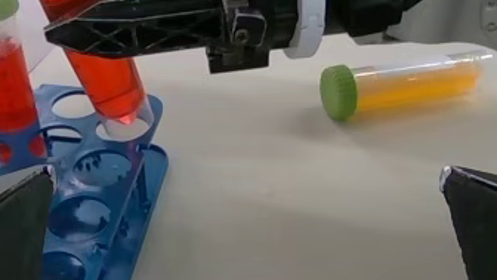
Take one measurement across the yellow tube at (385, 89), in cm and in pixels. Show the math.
Real span ≈ 11.1 cm
Edges: (321, 95), (476, 81)
Apparent span = √((476 − 321)² + (95 − 81)²) = 156 px
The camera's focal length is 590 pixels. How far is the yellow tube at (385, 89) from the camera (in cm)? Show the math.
Distance = focal length × real span / apparent span = 590 × 11.1 / 156 = 42.0 cm
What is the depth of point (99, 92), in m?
0.279
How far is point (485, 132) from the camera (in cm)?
38.4
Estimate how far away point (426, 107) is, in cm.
41.1
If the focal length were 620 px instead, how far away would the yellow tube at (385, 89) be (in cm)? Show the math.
Distance = focal length × real span / apparent span = 620 × 11.1 / 156 = 44.1 cm
